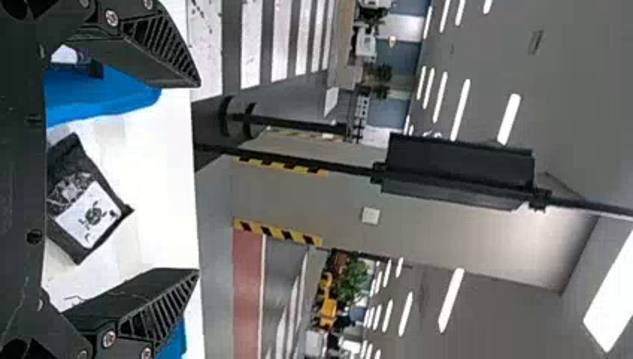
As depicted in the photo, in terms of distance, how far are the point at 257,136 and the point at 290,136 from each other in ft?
1.044

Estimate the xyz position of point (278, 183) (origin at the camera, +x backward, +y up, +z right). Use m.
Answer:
(-2.623, -0.039, -0.311)

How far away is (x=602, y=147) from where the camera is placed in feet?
7.667

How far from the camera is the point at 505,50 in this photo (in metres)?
4.529

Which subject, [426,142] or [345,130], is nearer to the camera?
[426,142]

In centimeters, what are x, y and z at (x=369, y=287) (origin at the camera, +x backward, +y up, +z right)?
(-1070.3, -363.5, 174.5)

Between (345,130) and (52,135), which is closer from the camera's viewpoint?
(52,135)

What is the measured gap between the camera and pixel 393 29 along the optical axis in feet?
38.757

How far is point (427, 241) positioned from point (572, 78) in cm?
200.2

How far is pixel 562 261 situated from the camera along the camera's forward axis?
2.389m

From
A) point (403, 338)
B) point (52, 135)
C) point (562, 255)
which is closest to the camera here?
point (52, 135)

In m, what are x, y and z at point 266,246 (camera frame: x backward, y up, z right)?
(-4.017, -0.841, -0.625)

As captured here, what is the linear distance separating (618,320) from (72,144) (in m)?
2.752

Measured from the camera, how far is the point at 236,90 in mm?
2513

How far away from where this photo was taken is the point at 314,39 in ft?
15.571

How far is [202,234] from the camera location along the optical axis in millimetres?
2365

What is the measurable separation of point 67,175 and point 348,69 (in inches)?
286.52

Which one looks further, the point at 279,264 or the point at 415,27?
the point at 415,27

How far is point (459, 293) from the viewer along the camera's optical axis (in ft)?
15.569

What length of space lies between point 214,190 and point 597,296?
2.712 meters

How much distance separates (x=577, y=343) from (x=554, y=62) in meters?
2.551

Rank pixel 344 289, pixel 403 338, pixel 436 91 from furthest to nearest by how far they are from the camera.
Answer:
1. pixel 344 289
2. pixel 436 91
3. pixel 403 338

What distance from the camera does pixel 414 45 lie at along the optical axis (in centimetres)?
1178.0
